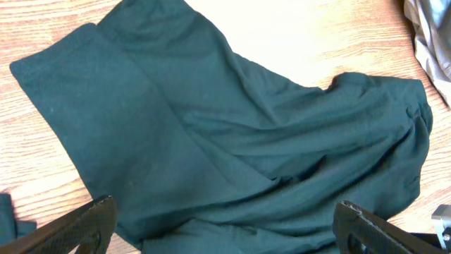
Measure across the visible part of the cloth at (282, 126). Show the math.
Actual size ~ 60.0 cm
Endpoints: (51, 126), (431, 126)
Size in pixels = 431 - 51 = 380 px
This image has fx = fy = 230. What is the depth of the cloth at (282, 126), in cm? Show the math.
Depth = focal length * actual size / size in pixels = 230 * 60.0 / 380 = 36.3 cm
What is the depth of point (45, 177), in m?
0.289
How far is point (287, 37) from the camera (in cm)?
38.0
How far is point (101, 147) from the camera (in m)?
0.306
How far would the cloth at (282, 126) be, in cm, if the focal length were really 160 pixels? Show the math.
Depth = focal length * actual size / size in pixels = 160 * 60.0 / 380 = 25.3 cm
